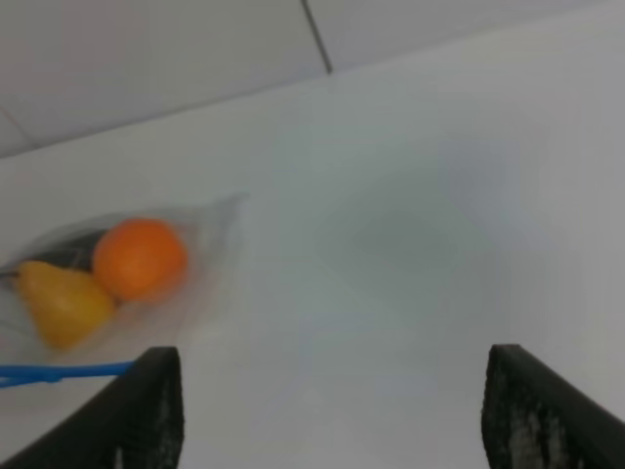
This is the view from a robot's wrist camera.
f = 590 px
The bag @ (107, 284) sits 41 centimeters from the gripper's fingertips.
